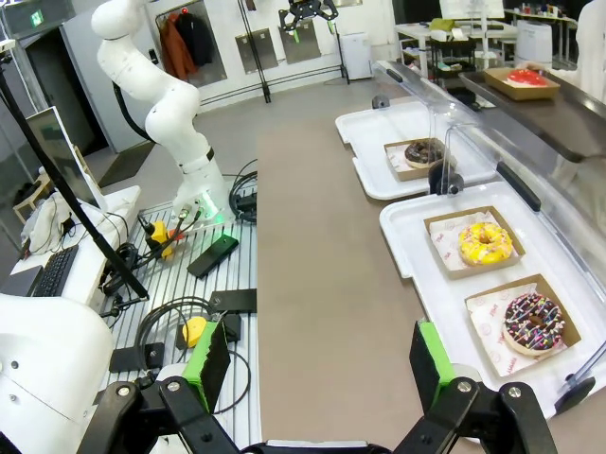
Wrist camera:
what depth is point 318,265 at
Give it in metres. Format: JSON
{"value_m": 0.607}
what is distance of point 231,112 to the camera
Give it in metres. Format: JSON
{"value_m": 3.758}
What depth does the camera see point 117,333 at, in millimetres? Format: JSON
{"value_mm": 771}
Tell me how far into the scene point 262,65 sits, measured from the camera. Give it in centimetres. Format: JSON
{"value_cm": 366.4}
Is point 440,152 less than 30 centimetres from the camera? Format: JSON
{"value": false}
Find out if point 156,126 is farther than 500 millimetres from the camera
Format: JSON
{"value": true}
